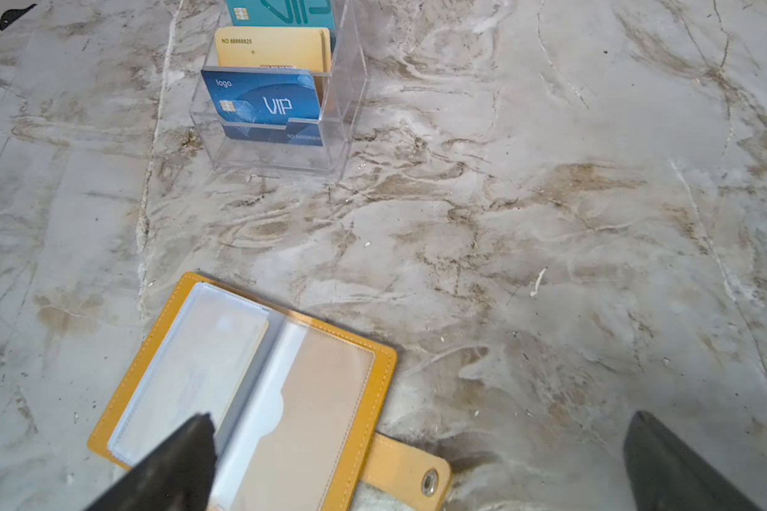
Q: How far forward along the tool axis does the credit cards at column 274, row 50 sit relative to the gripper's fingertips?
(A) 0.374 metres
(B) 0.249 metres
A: B
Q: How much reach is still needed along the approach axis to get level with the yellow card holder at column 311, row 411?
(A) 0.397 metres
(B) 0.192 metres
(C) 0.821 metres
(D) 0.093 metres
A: D
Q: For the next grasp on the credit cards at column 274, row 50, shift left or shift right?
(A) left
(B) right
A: A
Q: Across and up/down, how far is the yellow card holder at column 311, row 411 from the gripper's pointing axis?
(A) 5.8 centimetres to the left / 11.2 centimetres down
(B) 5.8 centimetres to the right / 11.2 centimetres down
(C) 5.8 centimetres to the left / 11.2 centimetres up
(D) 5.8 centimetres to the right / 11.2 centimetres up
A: A
